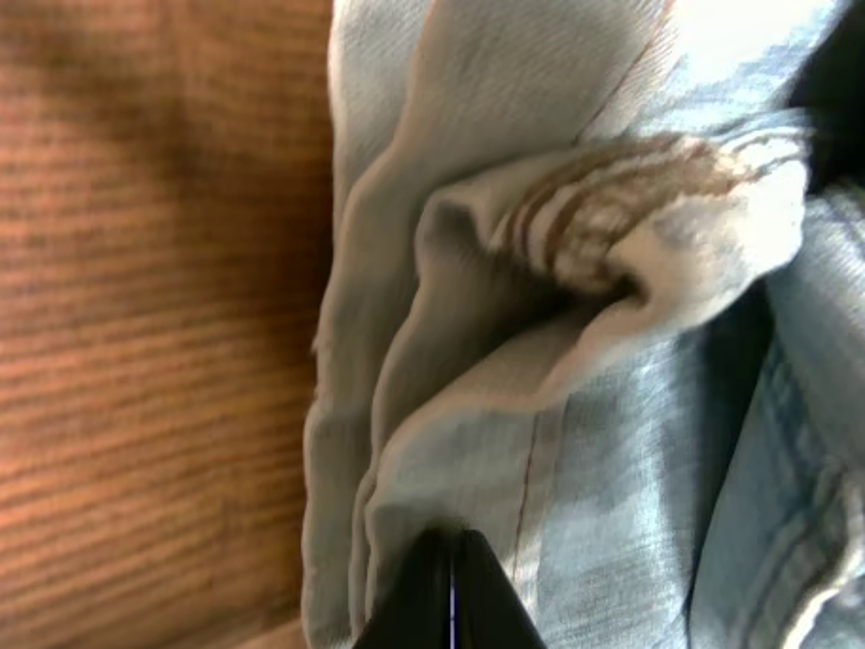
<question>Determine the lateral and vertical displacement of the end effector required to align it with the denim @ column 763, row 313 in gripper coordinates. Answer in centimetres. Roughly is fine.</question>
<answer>Right: 5 centimetres; up: 3 centimetres</answer>
